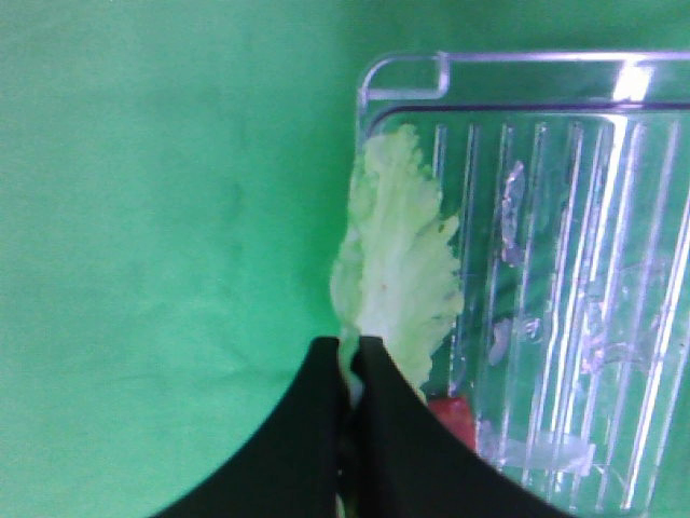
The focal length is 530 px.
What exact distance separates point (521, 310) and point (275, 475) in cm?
15.0

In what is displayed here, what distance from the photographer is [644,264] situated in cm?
19.2

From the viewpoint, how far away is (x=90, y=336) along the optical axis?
20.3 cm

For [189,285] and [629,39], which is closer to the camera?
[629,39]

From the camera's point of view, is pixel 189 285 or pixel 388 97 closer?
pixel 388 97

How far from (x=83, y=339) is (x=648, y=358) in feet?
0.70

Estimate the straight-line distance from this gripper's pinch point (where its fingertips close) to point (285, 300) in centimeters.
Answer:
8.0

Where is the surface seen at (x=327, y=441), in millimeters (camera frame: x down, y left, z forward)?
(30, 2, 77)

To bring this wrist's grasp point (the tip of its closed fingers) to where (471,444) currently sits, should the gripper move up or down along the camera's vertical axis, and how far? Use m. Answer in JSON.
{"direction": "down", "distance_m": 0.051}

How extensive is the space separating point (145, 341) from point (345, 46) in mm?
130

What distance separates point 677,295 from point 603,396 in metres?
0.05

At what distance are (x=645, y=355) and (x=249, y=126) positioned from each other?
0.554ft

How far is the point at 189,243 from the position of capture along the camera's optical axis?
19.1cm

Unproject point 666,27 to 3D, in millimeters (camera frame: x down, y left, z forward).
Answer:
(-65, -101, 167)

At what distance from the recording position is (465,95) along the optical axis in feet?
0.57

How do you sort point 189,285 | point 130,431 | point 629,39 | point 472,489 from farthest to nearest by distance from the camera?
point 130,431
point 189,285
point 629,39
point 472,489

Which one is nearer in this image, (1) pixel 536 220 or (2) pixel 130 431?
(1) pixel 536 220

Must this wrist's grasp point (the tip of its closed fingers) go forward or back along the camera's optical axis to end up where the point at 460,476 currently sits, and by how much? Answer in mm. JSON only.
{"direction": "back", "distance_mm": 53}

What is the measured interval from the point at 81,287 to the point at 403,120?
0.430 feet

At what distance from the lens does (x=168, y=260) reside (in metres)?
0.19

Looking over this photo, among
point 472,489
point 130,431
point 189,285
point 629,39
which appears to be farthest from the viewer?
point 130,431

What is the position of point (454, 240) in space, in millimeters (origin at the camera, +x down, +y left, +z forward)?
(2, -40, 189)

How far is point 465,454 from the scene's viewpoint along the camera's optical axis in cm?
7.3

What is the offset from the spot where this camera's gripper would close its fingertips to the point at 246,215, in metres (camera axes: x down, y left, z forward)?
(-0.039, 0.034, 0.067)

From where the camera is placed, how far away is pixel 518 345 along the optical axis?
202mm

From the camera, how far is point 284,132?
0.18 meters

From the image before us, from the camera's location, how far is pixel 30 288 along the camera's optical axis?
7.75 inches
